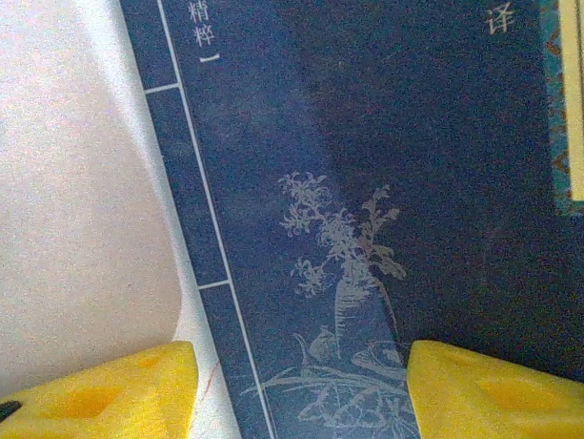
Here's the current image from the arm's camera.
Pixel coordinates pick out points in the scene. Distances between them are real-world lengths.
From the point at x=458, y=225, how far is the point at x=433, y=137? A rough figure will do. Answer: 2 centimetres
From this vantage point, how far off is the navy book seen at x=391, y=183? A rough figure will do. Answer: 9 centimetres
How far off is the point at x=512, y=56 from whoever took this picture? A rough figure will do. Answer: 8 centimetres
So how far is the point at x=583, y=376 from the navy book seen at x=391, y=183? A rough figure will do. Answer: 7 centimetres
Could you estimate how far the point at x=285, y=10 is from the camera? A rough figure will do. Answer: 8 centimetres
Distance of the point at x=458, y=225 from camera < 10 centimetres? True or false? Answer: true
For this image, determine the depth of the point at x=433, y=137. A rough figure will do. Answer: 8 centimetres
